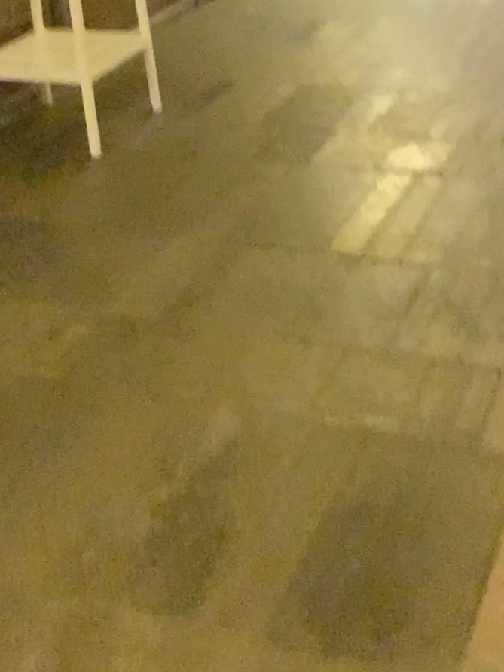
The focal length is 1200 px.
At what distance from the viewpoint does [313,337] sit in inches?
110

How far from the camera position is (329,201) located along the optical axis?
11.3 feet

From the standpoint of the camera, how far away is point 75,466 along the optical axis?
2.36 m

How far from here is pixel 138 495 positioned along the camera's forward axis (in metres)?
2.27

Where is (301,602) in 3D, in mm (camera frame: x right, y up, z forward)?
(81, -430, 2017)

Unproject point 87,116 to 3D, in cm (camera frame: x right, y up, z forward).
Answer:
(-53, 71, 383)

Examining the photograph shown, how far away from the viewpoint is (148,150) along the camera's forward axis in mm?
3954

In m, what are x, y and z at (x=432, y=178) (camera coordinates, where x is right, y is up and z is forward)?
(0.53, 0.46, 3.52)

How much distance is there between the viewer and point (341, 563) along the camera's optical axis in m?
2.09

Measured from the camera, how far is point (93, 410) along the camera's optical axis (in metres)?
2.54

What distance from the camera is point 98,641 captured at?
1.96 meters

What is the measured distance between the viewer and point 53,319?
2.93m
